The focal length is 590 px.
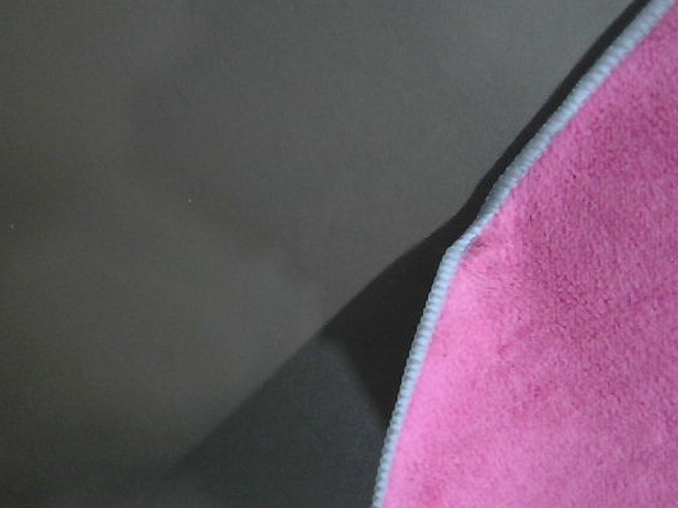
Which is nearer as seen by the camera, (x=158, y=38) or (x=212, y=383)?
(x=158, y=38)

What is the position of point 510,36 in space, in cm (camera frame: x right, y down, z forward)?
(5.9, -7.5, 20.5)

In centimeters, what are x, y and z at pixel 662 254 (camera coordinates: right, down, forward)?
(11.1, 0.0, 20.4)

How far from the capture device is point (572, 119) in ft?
0.679

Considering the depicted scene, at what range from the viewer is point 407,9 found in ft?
0.670

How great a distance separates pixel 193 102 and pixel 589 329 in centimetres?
16.2

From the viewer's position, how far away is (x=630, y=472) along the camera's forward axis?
217 mm

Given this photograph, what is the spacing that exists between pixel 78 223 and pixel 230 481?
11.5 centimetres

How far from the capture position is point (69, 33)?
0.676ft

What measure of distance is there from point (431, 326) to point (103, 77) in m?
0.145

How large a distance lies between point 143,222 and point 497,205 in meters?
0.128

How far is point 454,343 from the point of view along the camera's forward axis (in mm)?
209

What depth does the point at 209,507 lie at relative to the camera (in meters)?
0.234

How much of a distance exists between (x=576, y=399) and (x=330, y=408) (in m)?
0.089

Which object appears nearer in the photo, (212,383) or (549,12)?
(549,12)

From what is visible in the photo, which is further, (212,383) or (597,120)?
(212,383)

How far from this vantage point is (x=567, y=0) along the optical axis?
202 millimetres

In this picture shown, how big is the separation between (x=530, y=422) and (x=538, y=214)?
2.96 inches

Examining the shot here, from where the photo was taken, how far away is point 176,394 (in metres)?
0.228

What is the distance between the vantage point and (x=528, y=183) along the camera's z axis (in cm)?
20.8

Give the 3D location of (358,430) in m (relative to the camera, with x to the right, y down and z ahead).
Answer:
(0.007, 0.067, 0.226)
